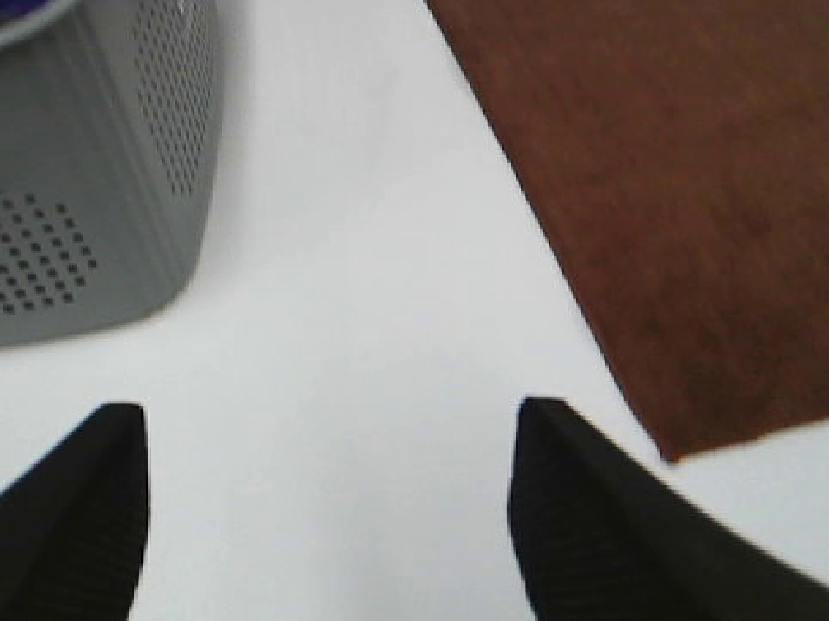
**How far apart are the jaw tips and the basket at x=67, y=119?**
About 10.9in from the basket at x=67, y=119.

